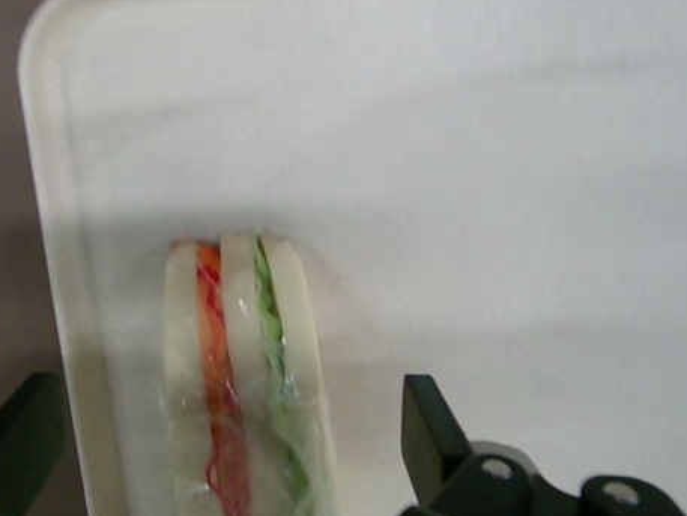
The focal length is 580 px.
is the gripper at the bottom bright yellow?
no, it's black
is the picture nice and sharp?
no, it's a bit soft and grainy, with fairly dull lighting.
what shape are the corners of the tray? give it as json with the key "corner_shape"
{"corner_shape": "rounded"}
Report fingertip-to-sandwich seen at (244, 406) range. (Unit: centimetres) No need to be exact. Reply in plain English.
2 cm in a straight line.
